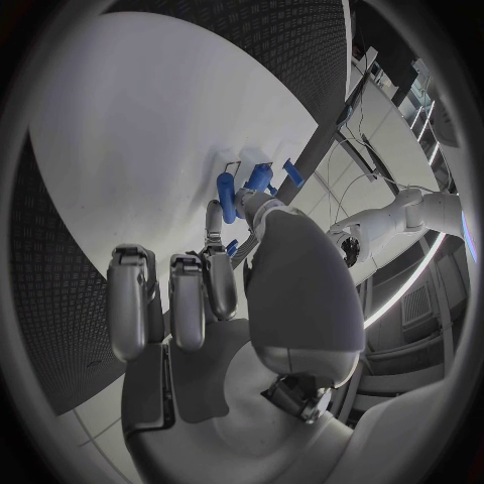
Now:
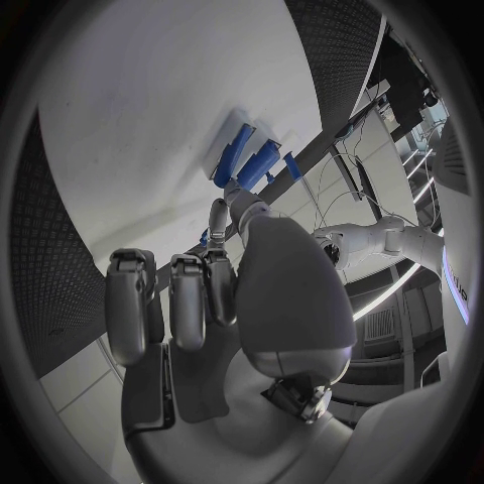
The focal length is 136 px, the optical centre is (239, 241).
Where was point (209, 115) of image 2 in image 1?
[195, 167]
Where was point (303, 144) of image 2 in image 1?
[300, 147]
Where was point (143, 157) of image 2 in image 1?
[150, 218]
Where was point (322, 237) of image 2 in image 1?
[338, 232]
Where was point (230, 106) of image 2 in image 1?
[212, 152]
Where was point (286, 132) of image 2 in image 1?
[278, 145]
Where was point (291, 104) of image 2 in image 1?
[274, 120]
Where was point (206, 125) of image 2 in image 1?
[195, 175]
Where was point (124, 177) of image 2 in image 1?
[138, 236]
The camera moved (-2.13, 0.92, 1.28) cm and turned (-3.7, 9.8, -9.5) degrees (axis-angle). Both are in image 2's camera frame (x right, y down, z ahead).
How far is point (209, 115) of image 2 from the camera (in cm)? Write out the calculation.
In image 1: (195, 167)
Lens distortion: too large to triangulate
Estimated depth ≈ 7.6 cm
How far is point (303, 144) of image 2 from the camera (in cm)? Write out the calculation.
In image 1: (300, 147)
Lens distortion: too large to triangulate
Estimated depth ≈ 25.2 cm
